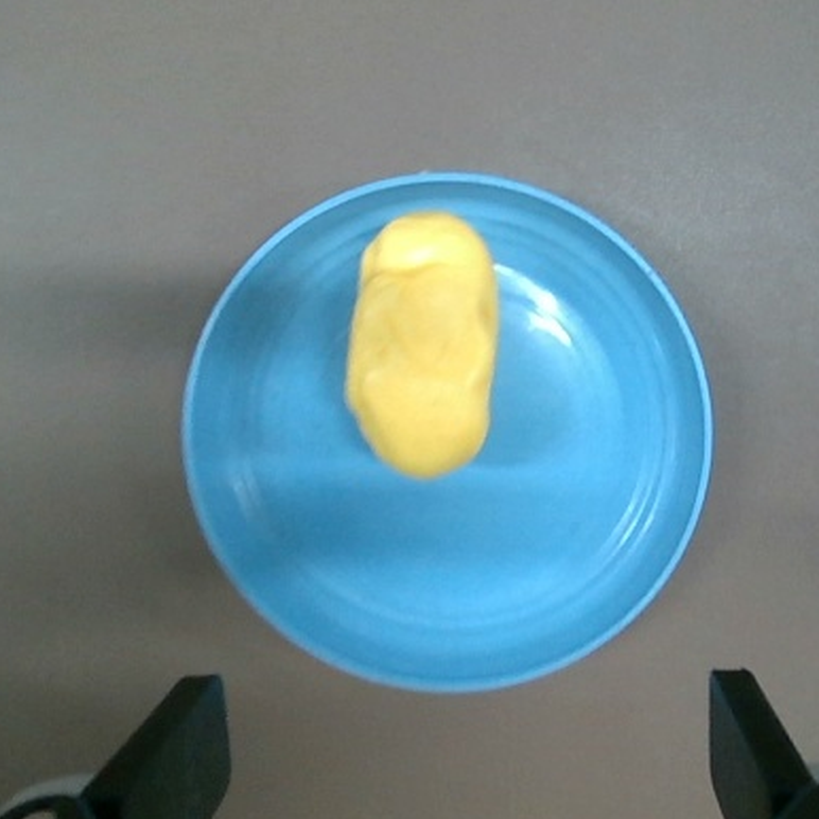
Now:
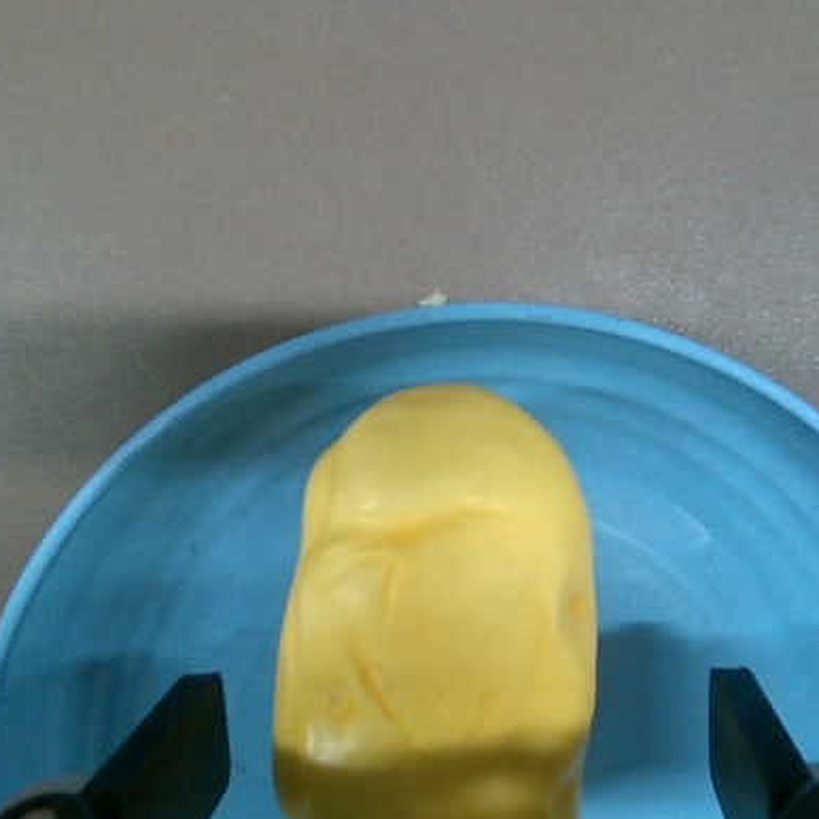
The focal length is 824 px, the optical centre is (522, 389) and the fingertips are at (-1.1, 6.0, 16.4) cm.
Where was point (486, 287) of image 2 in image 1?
[450, 165]
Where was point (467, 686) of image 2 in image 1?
[436, 339]
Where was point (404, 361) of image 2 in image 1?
[408, 203]
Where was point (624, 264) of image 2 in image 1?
[525, 156]
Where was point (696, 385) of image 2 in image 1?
[558, 220]
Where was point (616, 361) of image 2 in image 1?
[517, 207]
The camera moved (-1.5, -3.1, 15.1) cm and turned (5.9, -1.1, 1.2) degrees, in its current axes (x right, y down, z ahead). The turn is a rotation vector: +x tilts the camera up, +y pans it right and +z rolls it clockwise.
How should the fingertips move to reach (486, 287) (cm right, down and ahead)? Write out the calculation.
In image 1: (450, 165)
Lens distortion: small, but the shift is too small to rely on once the turn is undone
Estimated depth ~ 17.1 cm
Right of the camera = (x - centre x) * depth / focal length = (486 - 522) * 17.1 / 824 = -0.7 cm
Down from the camera = (y - centre y) * depth / focal length = (287 - 389) * 17.1 / 824 = -2.1 cm
Offset = (right, down, depth) - fingertips = (-0.7, -2.1, 17.1) - (-1.1, 6.0, 16.4) = (0.4, -8.1, 0.7) cm
Would closing now pinch that exact spot? no
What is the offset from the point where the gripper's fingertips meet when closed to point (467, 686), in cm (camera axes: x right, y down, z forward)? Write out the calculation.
In image 1: (436, 339)
Lens distortion: small
With the camera's turn undone = (436, 339) rotated by (-5.9, 1.1, -1.2) degrees = (452, 426)
Disparity in y = 426 - 686 = -260 px
Pixels from centre = 426 - 389 = 37 px
Depth = (focal length * move down - pixels from centre * move ahead) / disparity = (824 * (-3.1) - 37 * 15.1) / (-260) = (-2554.4 - 558.7) / (-260) = -3113.1 / (-260) = 12.0 cm
Right of the camera = (x - centre x) * depth / focal length = (467 - 522) * 12.0 / 824 = -0.8 cm
Down from the camera = (y - centre y) * depth / focal length = (686 - 389) * 12.0 / 824 = 4.3 cm
Offset = (right, down, depth) - fingertips = (-0.8, 4.3, 12.0) - (-1.1, 6.0, 16.4) = (0.3, -1.7, -4.4) cm
Would closing now pinch that exact spot? no
